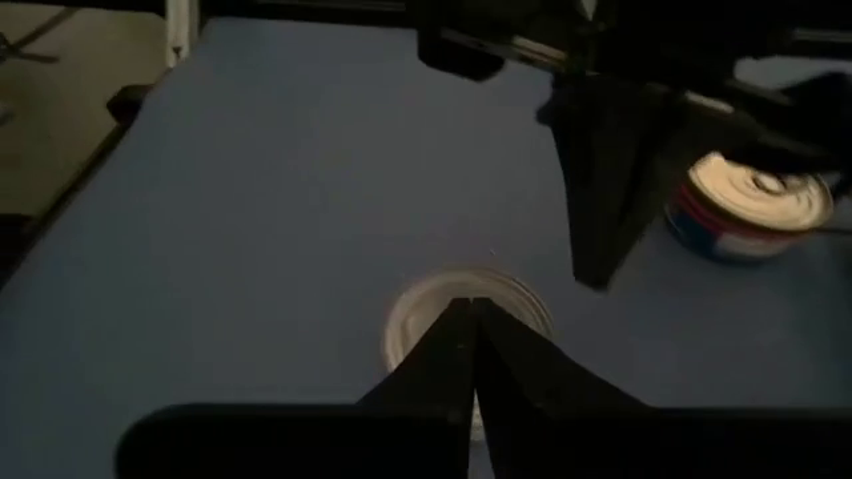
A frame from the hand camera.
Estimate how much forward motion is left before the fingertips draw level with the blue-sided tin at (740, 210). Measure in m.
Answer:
0.153 m
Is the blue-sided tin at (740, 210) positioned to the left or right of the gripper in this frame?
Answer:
right
